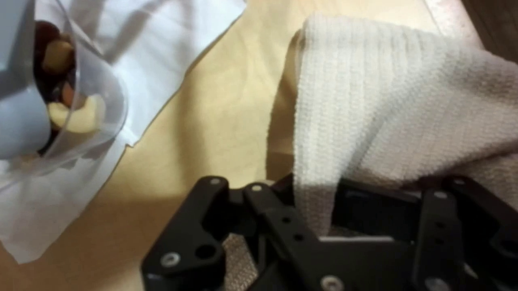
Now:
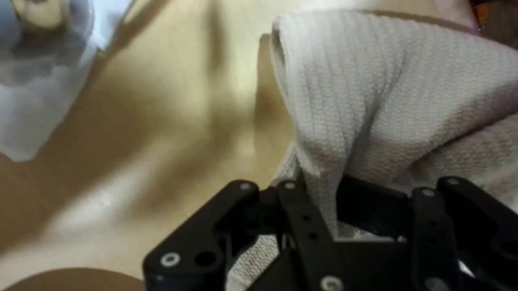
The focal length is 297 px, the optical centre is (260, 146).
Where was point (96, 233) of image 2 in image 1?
out of view
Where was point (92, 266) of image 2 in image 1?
out of view
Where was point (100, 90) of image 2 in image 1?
[122, 186]
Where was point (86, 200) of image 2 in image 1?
out of view
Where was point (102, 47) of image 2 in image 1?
[132, 143]
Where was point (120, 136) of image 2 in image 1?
[137, 236]
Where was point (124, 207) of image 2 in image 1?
out of view
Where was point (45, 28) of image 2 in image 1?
[77, 133]
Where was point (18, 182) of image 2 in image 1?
[19, 279]
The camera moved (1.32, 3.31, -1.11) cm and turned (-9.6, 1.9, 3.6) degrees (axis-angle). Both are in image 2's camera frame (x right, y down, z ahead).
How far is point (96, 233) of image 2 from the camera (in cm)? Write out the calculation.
In image 1: out of view, so can't triangulate
Depth by eye ≈ 19.3 cm
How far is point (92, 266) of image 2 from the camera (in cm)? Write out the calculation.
In image 1: out of view, so can't triangulate
Depth by eye ≈ 19.6 cm
